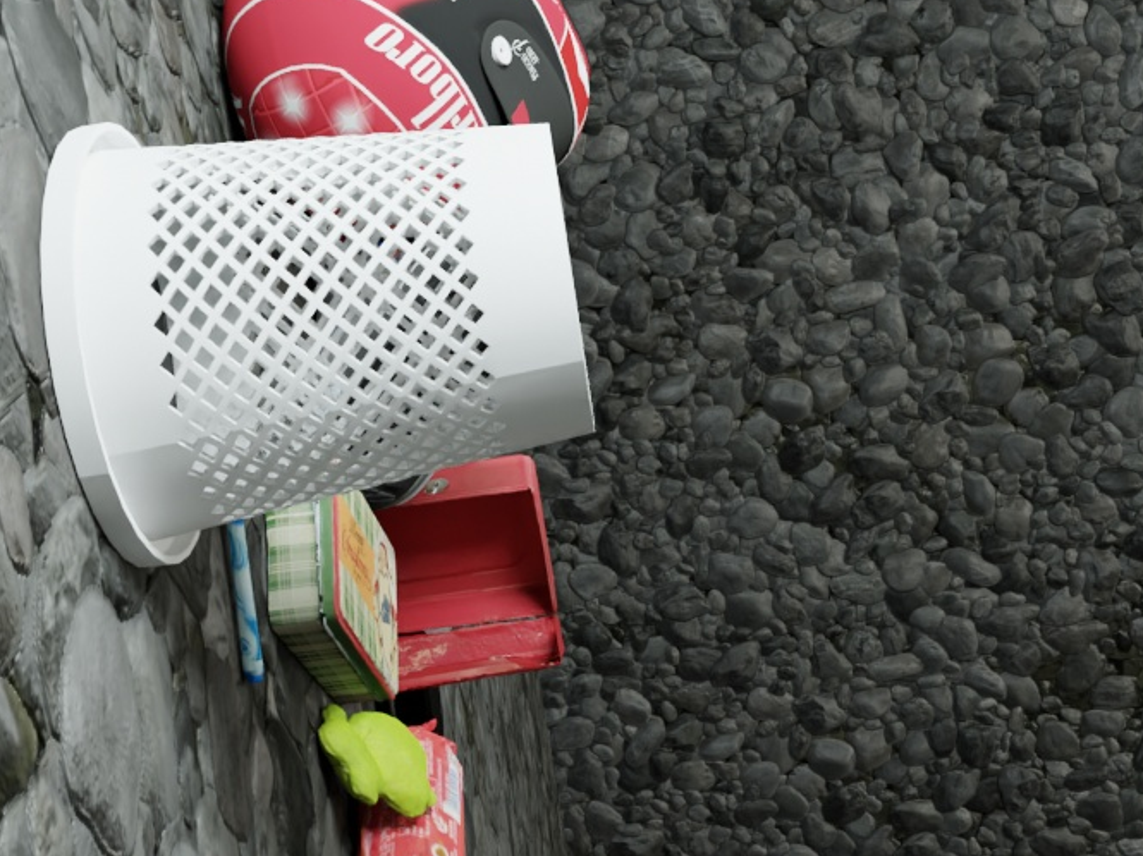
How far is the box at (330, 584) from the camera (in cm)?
100.8
